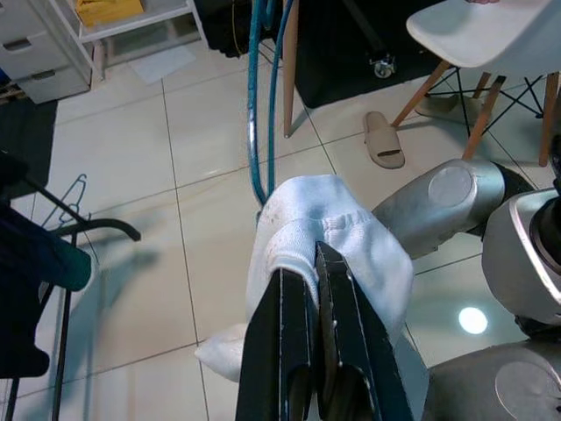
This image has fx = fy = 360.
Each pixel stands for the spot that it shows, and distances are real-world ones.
Measured point to point, the spot at (x=415, y=96) and the spot at (x=536, y=374) are 91.0 cm apart.
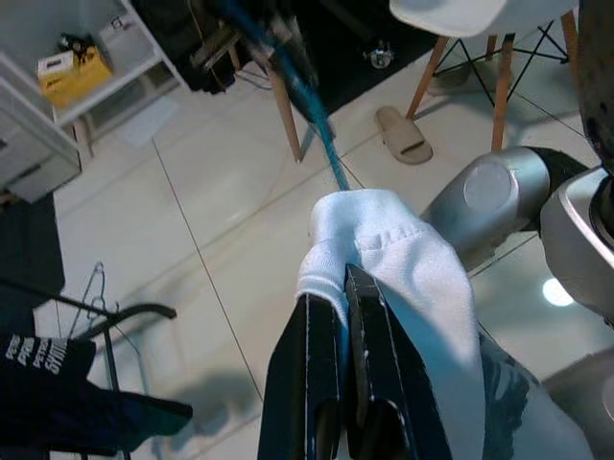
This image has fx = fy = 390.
Measured point to point, the spot at (x=539, y=199) and the spot at (x=455, y=330) are 30.0 cm apart.
